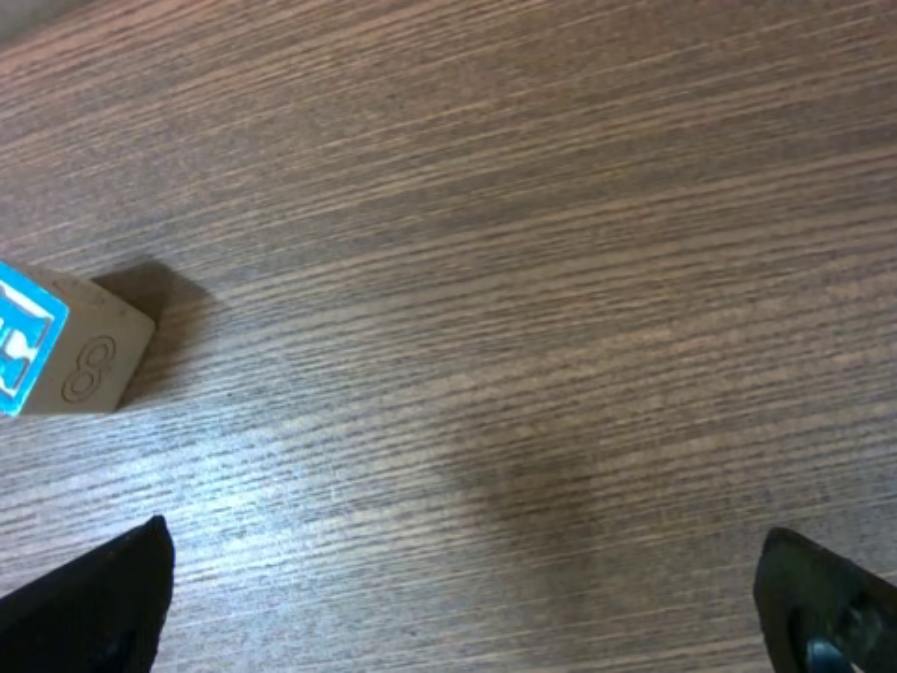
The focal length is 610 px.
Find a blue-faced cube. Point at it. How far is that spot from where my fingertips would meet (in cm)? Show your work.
Where the fingertips would meet: at (463, 557), depth: about 9.5 cm
Blue-faced cube: at (45, 339), depth: about 14.1 cm
Ahead = object depth - fingertip depth = 14.1 - 9.5 = 4.6 cm
Right of the fingertips: about -9.8 cm
Down from the fingertips: about -3.4 cm
Straight-line distance = sqrt(ahead^2 + right^2 + down^2) = sqrt(4.6^2 + (-9.8)^2 + (-3.4)^2) = 11.3 cm
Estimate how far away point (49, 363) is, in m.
0.143
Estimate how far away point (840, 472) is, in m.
0.133
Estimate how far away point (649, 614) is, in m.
0.138
